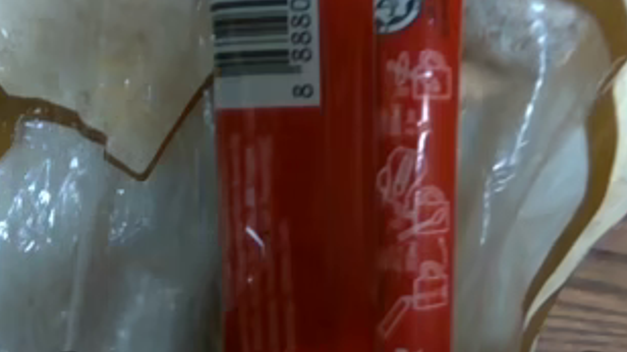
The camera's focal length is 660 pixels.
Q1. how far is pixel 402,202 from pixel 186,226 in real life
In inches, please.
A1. Going straight from pixel 186,226 to pixel 402,202 covers 1.8 inches.

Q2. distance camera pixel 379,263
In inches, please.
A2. The estimated depth of pixel 379,263 from the camera is 3.0 inches.

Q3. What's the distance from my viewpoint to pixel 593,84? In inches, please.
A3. Measured from the camera, pixel 593,84 is 3.9 inches away.

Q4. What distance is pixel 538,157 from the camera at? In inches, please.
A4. The range from the camera to pixel 538,157 is 3.9 inches.

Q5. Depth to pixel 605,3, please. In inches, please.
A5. The camera sees pixel 605,3 at a depth of 3.8 inches.

